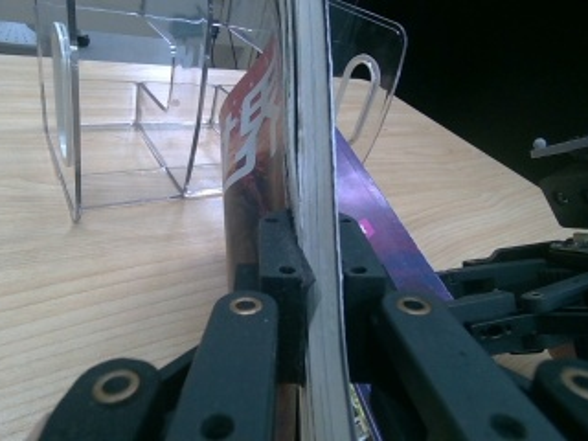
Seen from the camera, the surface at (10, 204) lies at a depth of 23.7 cm.
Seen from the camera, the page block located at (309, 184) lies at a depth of 8.5 cm.
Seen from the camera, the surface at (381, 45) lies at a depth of 32.4 cm.
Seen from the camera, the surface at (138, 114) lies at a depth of 37.6 cm.
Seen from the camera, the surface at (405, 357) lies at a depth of 6.2 cm.
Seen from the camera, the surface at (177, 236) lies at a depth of 26.4 cm.
